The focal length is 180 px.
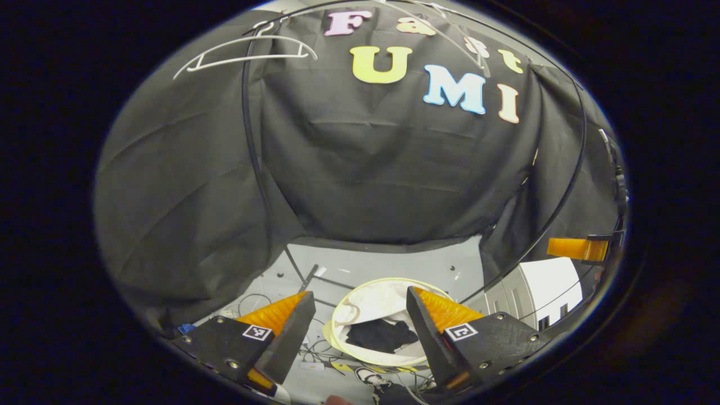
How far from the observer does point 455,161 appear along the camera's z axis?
2.345 feet

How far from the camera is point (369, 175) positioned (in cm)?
85.7

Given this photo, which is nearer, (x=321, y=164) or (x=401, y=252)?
(x=321, y=164)

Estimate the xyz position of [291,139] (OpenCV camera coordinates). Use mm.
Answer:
(-323, -354, 753)

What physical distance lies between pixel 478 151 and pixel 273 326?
0.893 m

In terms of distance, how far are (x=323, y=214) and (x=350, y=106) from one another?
69.4 cm

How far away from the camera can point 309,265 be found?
3.671 feet

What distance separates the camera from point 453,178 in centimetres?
77.5

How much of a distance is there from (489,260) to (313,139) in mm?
1468

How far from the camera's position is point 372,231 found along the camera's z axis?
3.747ft

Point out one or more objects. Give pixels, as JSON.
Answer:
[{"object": "bare white hanger", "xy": [247, 53]}, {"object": "white cabinet", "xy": [540, 289]}, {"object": "white round laundry hamper", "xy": [365, 301]}, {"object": "black garment", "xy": [382, 335]}]

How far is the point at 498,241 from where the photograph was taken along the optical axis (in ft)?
2.840

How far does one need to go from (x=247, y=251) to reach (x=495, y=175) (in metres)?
1.328

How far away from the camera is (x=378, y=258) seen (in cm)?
116.8

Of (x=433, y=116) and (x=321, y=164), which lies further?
(x=321, y=164)

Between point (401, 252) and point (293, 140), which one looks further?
point (401, 252)

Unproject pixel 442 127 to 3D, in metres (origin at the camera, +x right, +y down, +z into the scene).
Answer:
(0.352, -0.373, 0.634)

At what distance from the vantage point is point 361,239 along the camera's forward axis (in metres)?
1.210
